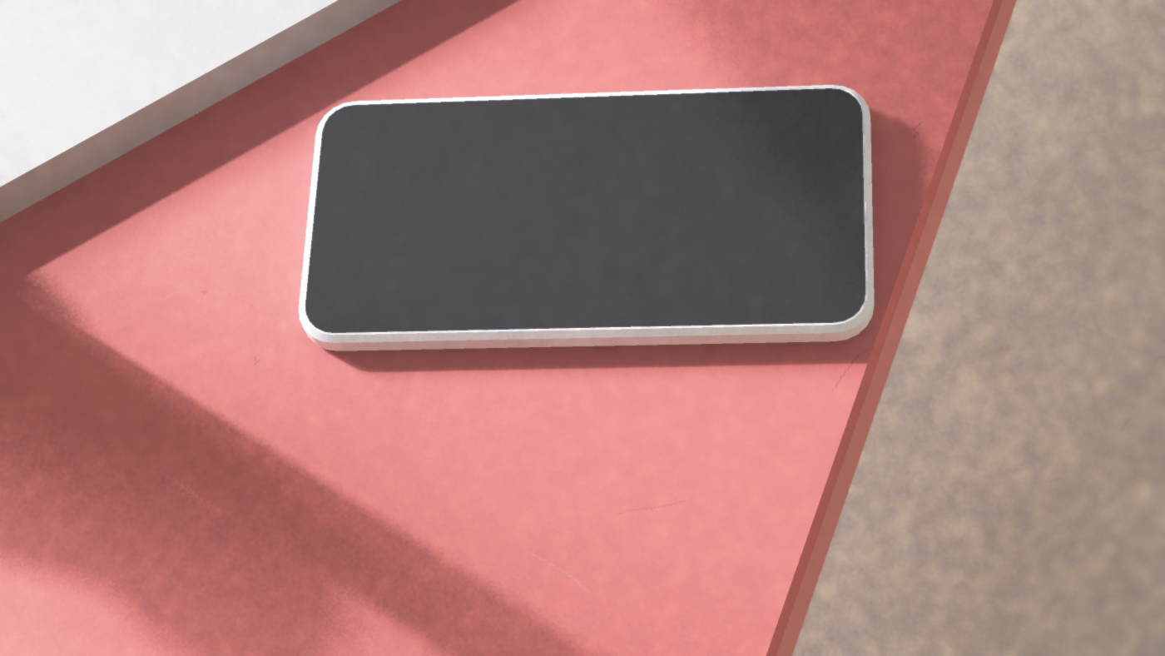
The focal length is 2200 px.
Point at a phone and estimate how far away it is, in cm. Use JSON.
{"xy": [591, 220], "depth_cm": 54.8}
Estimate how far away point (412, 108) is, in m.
0.568
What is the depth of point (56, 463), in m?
0.549
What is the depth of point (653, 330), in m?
0.534
